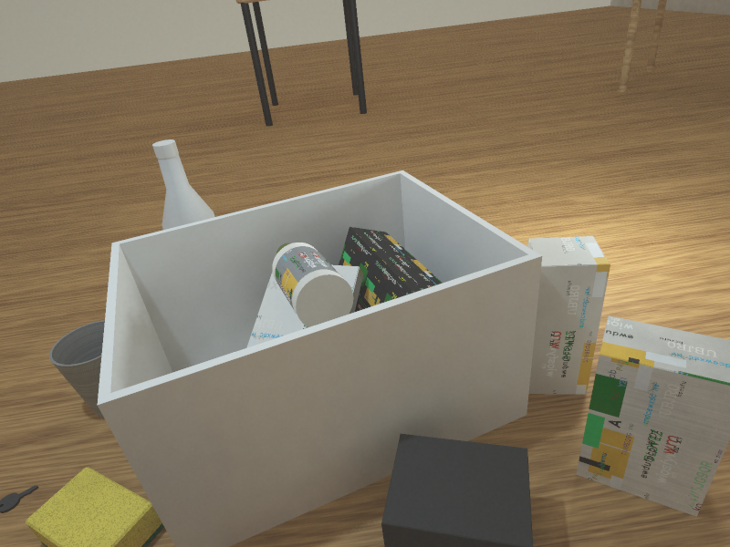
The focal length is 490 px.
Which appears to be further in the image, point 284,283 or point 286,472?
point 284,283

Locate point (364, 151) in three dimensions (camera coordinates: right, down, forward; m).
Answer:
(-0.001, -0.382, 1.522)

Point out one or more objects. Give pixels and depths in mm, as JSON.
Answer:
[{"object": "sponge", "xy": [95, 515], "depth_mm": 482}, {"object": "bottle", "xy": [311, 283], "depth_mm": 478}, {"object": "box", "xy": [567, 313], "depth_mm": 539}, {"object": "key", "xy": [14, 500], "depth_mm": 551}]

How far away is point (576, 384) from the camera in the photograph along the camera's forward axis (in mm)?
592

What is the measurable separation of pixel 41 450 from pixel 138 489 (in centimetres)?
16.6

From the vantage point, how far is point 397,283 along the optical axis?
556mm

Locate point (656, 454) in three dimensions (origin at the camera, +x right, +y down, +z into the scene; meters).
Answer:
(0.267, 0.166, 0.445)

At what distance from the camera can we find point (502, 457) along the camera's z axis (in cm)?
44.5

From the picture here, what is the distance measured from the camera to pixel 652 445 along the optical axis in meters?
0.442

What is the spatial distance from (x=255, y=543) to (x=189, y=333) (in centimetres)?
30.7

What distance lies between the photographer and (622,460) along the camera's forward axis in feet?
1.537

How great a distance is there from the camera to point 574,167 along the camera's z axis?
1.233m

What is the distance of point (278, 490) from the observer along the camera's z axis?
473 mm

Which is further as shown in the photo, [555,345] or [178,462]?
[555,345]

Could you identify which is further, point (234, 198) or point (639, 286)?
point (234, 198)

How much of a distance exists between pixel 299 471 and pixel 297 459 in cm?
1.8

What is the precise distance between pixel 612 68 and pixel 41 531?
2.508 meters

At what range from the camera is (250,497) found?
46.2 cm
